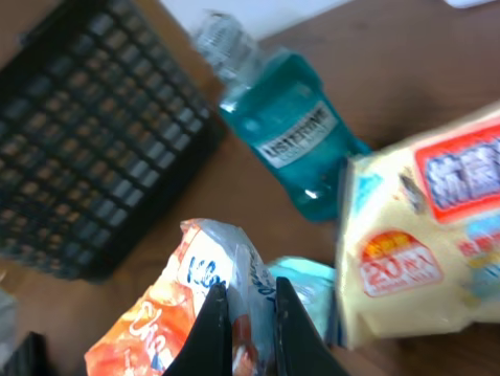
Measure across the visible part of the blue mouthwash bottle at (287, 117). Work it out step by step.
True span: about 13.6 cm
Endpoints: (220, 35), (339, 180)
Span in the image = sqrt((339 - 220)^2 + (180 - 35)^2) = 188 px
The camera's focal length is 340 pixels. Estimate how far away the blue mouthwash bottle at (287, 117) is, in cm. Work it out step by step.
Depth = focal length * true span / span in the image = 340 * 13.6 / 188 = 24.6 cm
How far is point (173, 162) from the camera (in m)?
0.51
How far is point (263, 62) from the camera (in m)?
0.22
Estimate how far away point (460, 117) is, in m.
0.26
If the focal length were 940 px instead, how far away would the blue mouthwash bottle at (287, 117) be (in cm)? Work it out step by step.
Depth = focal length * true span / span in the image = 940 * 13.6 / 188 = 68.0 cm
